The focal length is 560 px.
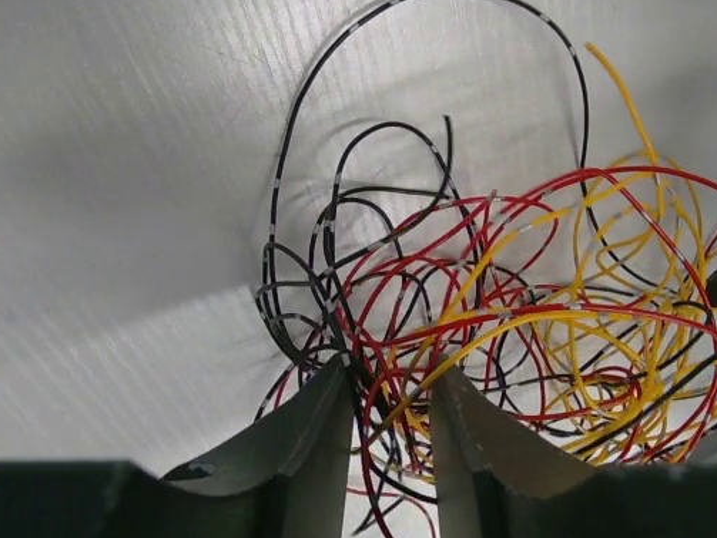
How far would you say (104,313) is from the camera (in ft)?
0.526

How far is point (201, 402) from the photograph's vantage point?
181 millimetres

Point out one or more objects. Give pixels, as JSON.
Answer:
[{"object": "cables", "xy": [535, 320]}]

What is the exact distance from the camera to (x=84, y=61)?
0.448ft

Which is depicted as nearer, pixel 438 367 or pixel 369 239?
pixel 438 367

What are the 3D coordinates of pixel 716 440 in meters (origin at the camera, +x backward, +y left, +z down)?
(-0.308, -0.208, 0.100)

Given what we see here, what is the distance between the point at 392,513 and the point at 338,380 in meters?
0.142

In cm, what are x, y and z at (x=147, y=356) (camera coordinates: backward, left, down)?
(-16.9, 6.5, 2.7)

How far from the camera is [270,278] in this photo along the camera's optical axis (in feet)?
0.564

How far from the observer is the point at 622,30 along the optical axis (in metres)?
0.176

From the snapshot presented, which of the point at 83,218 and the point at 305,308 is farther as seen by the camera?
the point at 305,308

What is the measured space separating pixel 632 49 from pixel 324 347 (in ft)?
0.460

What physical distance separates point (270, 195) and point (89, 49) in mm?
55

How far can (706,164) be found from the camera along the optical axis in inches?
8.24

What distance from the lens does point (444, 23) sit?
0.521 ft

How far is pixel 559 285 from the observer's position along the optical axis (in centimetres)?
21.1

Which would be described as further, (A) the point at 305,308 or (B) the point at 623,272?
(B) the point at 623,272

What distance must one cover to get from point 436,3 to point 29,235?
0.125 m
